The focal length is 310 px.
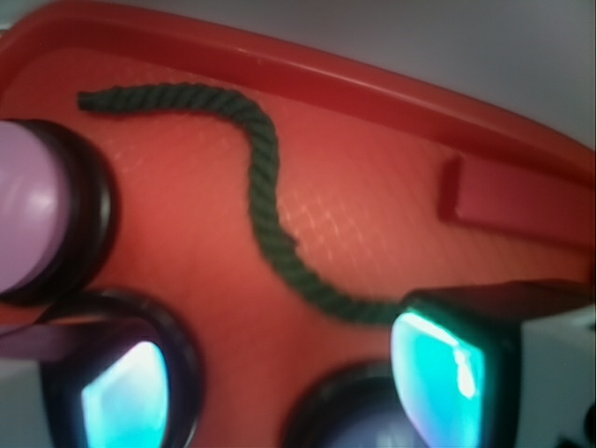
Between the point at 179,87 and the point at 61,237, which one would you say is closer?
the point at 61,237

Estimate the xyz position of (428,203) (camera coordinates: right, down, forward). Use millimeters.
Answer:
(69, -12, 144)

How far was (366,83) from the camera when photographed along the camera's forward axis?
13.3 centimetres

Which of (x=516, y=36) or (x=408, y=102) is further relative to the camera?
(x=408, y=102)

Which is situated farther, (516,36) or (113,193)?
(113,193)

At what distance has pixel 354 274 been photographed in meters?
0.14

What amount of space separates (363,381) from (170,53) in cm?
16.8

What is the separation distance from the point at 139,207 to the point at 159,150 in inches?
1.11

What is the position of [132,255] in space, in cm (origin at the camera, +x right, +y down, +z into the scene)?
(-6.8, 1.2, 13.8)

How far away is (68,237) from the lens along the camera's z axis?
117 millimetres

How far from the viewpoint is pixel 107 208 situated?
0.13m

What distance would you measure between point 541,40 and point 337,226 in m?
0.10

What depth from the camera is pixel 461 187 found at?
13.0 cm

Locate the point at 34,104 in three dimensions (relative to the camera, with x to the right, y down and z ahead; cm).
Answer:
(-12.5, -6.3, 14.3)

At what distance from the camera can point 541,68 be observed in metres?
0.10

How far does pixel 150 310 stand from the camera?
0.13 m

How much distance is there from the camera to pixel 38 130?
11.7 cm

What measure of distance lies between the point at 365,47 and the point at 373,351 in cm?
13.2

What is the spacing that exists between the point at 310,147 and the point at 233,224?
51 mm

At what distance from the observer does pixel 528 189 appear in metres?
0.13

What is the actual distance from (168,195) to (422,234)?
0.392ft
